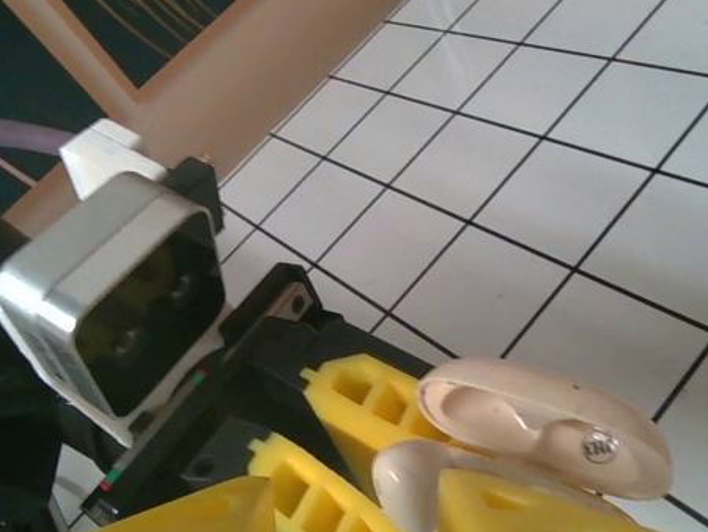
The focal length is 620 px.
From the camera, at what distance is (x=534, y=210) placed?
0.49m

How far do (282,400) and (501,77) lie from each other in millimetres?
504

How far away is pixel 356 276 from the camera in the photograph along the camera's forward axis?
1.721ft

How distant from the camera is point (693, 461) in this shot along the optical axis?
0.34 m

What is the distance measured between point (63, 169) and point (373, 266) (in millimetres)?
370

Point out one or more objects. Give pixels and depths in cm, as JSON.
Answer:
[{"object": "earbud", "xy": [411, 482], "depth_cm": 12.2}]

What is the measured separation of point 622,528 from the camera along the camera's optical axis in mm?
70

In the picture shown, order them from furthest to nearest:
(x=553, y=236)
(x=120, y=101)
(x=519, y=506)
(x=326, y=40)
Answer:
(x=326, y=40)
(x=120, y=101)
(x=553, y=236)
(x=519, y=506)

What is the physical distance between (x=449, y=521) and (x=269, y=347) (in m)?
0.10

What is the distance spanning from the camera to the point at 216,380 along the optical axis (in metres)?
0.17

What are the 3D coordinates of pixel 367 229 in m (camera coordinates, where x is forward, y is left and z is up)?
(0.553, -0.012, 0.033)

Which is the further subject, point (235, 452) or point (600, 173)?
point (600, 173)

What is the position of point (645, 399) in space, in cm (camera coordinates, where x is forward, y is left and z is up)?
(36.6, -17.1, -7.8)

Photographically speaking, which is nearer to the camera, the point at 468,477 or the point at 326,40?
the point at 468,477

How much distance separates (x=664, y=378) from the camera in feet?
1.21

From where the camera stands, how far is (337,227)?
1.876 feet

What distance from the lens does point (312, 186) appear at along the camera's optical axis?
622 millimetres
